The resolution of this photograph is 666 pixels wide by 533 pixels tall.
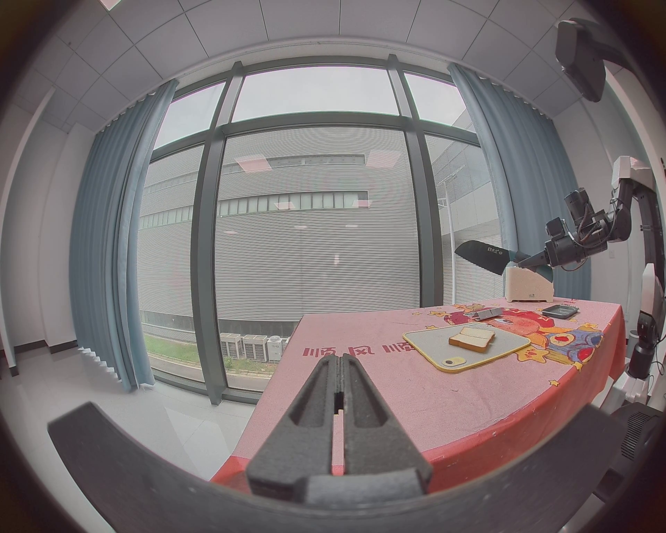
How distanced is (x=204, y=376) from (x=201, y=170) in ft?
4.540

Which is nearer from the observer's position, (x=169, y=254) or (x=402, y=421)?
(x=402, y=421)

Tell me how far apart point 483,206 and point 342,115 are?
126.8cm

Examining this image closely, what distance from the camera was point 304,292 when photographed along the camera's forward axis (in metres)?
1.140

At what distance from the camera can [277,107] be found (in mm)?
1144

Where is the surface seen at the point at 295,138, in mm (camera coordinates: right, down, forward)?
(-275, -929, 1142)

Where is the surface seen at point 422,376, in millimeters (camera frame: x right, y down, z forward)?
(142, 176, 241)

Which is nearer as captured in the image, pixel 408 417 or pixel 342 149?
pixel 408 417

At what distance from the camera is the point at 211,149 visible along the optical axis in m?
0.984

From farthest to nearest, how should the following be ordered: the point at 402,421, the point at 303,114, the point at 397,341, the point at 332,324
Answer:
the point at 303,114 → the point at 332,324 → the point at 397,341 → the point at 402,421

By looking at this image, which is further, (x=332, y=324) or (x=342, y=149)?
(x=342, y=149)

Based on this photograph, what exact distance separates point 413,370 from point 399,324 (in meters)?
0.263

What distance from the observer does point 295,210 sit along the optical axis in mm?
1143

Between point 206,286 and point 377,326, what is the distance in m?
1.090

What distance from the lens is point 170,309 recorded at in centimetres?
107.4

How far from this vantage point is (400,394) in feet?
0.684

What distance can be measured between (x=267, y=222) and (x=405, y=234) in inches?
36.23

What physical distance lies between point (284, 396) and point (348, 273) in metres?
0.956

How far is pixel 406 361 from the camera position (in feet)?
0.971

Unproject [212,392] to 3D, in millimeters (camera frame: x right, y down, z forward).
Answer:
(-818, 861, 929)

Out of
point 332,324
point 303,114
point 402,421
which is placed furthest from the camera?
point 303,114

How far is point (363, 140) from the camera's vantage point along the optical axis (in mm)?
1155

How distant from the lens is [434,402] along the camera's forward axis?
17.8 centimetres
